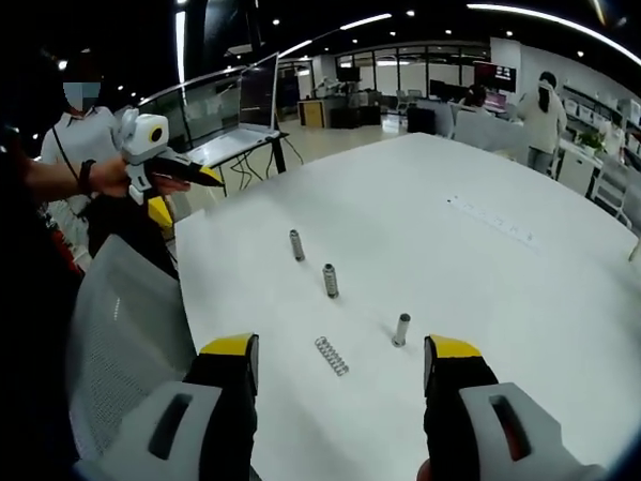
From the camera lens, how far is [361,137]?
3808 millimetres

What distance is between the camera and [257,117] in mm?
628

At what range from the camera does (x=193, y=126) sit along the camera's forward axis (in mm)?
4817

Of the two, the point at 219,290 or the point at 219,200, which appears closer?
the point at 219,290

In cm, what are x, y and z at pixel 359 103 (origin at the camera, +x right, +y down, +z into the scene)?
(84.5, -319.3, 453.3)

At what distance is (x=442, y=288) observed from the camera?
0.29 meters

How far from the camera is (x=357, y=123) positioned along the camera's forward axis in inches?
179.26

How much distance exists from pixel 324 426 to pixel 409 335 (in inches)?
5.86

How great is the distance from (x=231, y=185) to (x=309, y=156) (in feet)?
3.96

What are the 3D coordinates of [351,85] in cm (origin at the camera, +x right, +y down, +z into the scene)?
(66.0, -363.5, 437.2)

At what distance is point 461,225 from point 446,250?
3.72 inches

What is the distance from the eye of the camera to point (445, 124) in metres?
3.48

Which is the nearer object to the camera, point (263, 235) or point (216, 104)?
point (263, 235)

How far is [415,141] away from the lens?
0.89 m

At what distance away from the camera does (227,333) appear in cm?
28.5

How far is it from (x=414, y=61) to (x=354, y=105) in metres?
2.21

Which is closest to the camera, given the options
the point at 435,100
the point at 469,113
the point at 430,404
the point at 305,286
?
the point at 430,404

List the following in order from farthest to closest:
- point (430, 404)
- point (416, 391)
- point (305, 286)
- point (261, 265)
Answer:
1. point (261, 265)
2. point (305, 286)
3. point (416, 391)
4. point (430, 404)

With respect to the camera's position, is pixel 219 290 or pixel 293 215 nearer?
pixel 219 290

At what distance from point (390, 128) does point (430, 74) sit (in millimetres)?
2260

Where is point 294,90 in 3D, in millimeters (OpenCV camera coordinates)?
(-768, -4059, 5170)

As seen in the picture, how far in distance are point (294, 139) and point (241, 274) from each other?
14.644ft

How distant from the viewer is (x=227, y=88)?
469.6 centimetres
